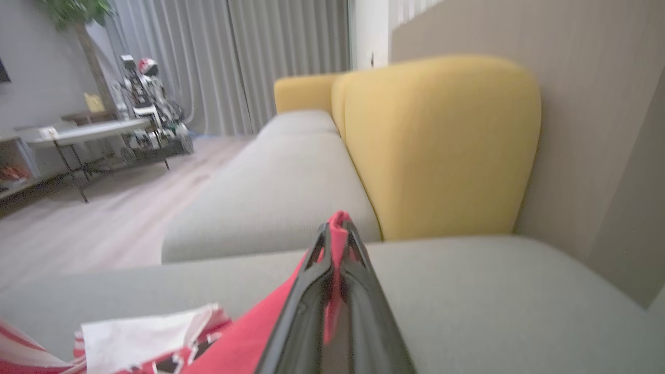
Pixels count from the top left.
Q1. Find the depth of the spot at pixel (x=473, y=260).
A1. 39.4 cm

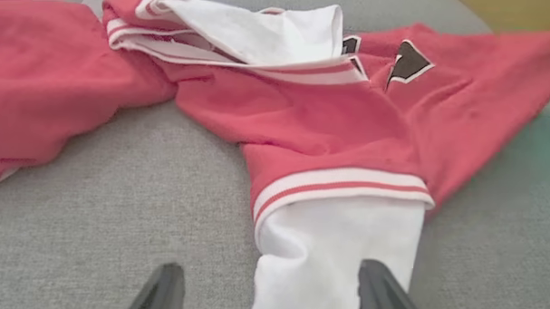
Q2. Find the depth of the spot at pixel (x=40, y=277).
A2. 17.5 cm

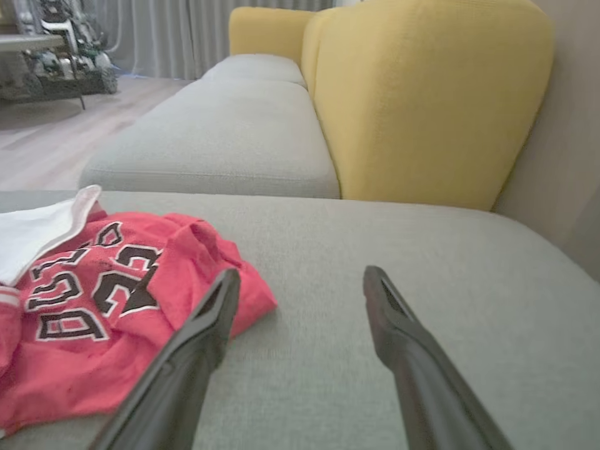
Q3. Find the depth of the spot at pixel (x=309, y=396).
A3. 21.8 cm

